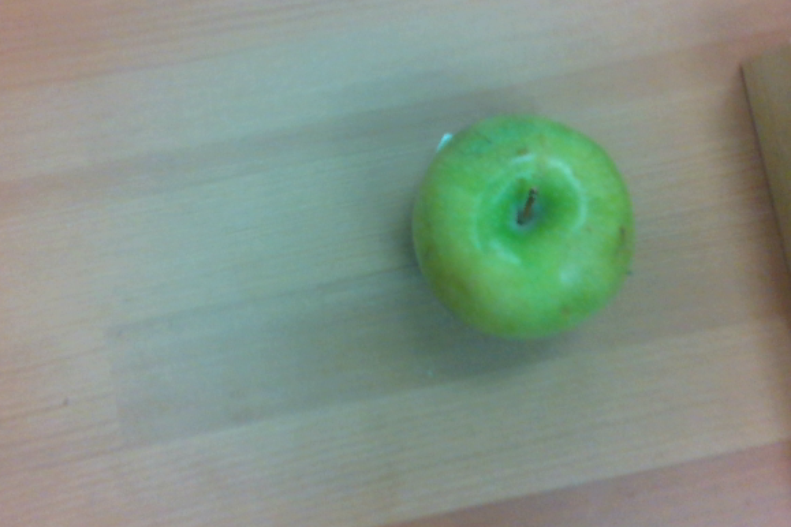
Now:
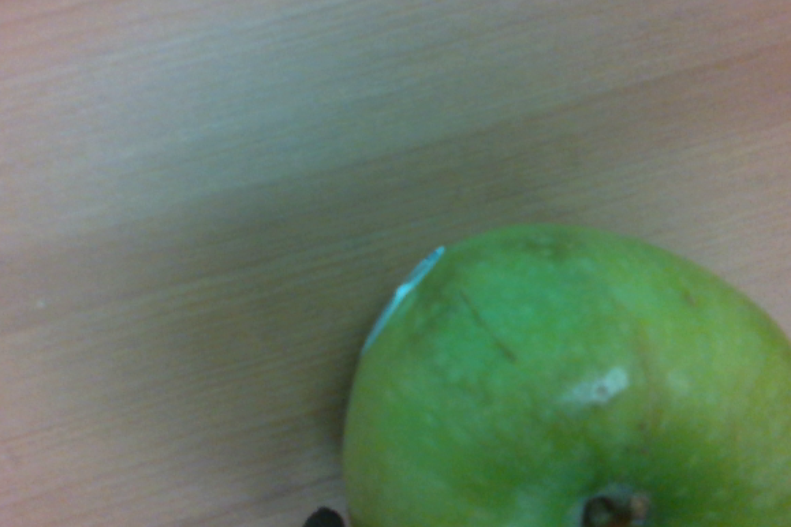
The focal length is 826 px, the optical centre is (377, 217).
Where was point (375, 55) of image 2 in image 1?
[436, 50]
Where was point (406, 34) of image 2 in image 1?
[452, 42]
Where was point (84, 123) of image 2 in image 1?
[295, 71]
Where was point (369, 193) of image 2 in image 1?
[428, 116]
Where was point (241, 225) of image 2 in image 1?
[364, 127]
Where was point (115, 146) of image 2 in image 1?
[309, 84]
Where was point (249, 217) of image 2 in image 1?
[369, 123]
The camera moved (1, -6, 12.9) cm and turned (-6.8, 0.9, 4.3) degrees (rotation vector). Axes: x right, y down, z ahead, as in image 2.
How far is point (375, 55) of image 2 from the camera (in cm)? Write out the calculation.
Same point in image 1: (436, 50)
Lens distortion: small
With the camera's turn undone = (436, 50) rotated by (6.8, -0.9, -4.3) degrees = (408, -58)
Parallax in y = -58 - 55 = -113 px
Pixels from centre = -58 - 217 = -275 px
Depth = (focal length * move down - pixels from centre * move ahead) / parallax = (826 * (-6) - (-275) * 12.9) / (-113) = (-4956 - (-3547.5)) / (-113) = -1408.5 / (-113) = 12.5 cm
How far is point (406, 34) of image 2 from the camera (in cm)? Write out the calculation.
Same point in image 1: (452, 42)
Lens distortion: small
With the camera's turn undone = (452, 42) rotated by (6.8, -0.9, -4.3) degrees = (424, -68)
Parallax in y = -68 - 34 = -102 px
Pixels from centre = -68 - 217 = -285 px
Depth = (focal length * move down - pixels from centre * move ahead) / parallax = (826 * (-6) - (-285) * 12.9) / (-102) = (-4956 - (-3676.5)) / (-102) = -1279.5 / (-102) = 12.5 cm
